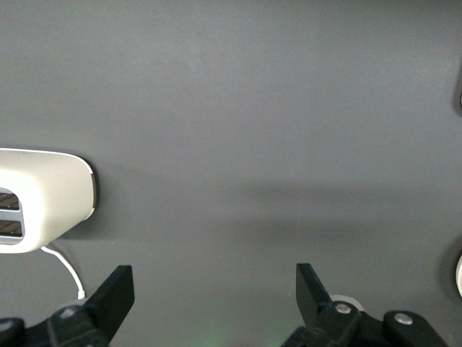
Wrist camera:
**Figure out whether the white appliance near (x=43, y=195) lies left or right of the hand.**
left

